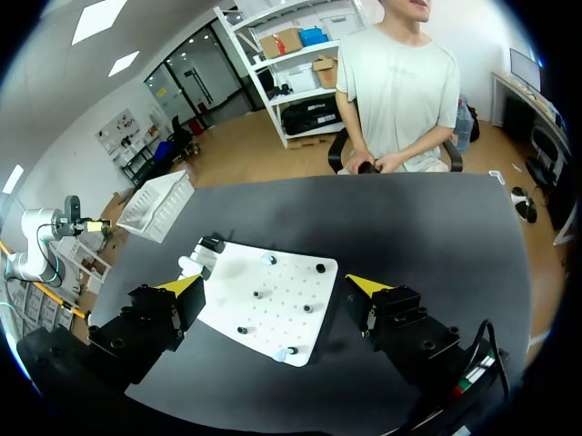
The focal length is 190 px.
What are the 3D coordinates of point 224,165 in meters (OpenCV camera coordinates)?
(-0.740, -0.606, 2.406)

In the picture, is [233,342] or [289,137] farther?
[289,137]

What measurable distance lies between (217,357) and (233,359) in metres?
0.030

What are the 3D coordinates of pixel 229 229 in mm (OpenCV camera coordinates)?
(-110, 38, 407)

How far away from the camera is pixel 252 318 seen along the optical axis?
25.0 cm

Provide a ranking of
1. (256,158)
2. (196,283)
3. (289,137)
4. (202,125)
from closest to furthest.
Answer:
(196,283), (289,137), (256,158), (202,125)

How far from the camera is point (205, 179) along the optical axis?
236.9 cm

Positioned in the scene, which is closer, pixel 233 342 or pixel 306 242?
pixel 233 342

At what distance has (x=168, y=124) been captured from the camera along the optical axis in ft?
12.351

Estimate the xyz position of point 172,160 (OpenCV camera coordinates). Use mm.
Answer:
(-1679, -802, 2578)

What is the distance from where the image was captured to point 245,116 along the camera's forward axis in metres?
3.669

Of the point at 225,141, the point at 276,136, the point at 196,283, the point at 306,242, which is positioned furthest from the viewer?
the point at 225,141

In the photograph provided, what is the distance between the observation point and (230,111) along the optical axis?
370.3 centimetres

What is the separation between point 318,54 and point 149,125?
3946mm

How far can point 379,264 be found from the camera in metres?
0.238

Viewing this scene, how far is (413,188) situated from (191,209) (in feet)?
1.844

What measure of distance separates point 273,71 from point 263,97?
0.424 meters

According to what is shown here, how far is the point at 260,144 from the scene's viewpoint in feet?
7.876

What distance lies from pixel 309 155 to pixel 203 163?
1.757 metres

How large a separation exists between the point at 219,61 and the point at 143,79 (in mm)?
2038

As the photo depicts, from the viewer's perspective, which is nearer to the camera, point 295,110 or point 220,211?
point 220,211

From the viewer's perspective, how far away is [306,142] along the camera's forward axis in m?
1.980

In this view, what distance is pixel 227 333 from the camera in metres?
0.244
